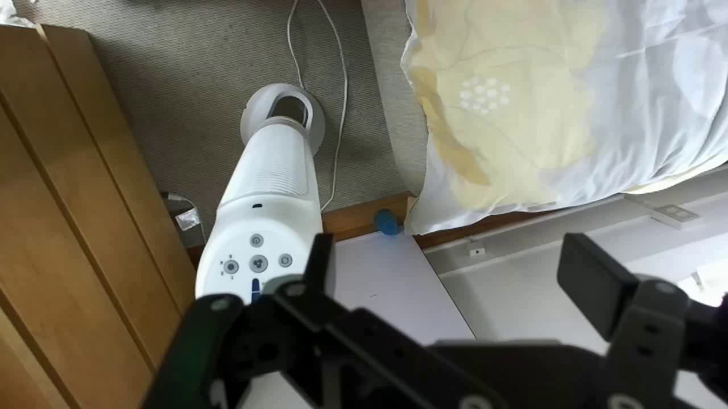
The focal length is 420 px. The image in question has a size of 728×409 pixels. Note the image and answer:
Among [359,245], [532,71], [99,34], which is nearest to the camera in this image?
[532,71]

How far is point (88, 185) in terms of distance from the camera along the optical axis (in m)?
0.877

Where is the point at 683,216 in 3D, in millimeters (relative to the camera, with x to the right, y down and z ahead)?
(1061, 34, 1399)

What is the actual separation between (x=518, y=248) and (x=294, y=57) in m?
0.962

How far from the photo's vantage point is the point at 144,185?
45.57 inches

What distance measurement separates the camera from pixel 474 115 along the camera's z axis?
2.255 feet

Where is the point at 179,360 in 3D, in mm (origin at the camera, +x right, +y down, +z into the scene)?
(-40, 33, 88)

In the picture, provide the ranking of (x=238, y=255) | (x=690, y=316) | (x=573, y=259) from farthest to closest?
(x=238, y=255), (x=573, y=259), (x=690, y=316)

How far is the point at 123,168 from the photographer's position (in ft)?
3.484

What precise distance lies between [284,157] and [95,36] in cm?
90.2

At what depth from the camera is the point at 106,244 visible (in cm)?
87.8

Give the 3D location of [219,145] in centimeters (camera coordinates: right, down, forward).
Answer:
(-45.6, -18.8, 128.8)

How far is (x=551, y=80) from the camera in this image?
656 millimetres

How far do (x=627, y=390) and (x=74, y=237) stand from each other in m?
0.923

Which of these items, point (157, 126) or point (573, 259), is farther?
point (157, 126)

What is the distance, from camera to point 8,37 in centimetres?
76.8

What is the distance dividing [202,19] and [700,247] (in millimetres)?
1581

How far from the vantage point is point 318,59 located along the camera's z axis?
4.103 feet

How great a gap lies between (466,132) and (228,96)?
815 millimetres

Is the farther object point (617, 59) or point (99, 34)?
point (99, 34)

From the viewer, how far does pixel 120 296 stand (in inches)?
34.33

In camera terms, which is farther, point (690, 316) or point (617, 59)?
point (617, 59)

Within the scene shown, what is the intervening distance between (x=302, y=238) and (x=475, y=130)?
0.426 m
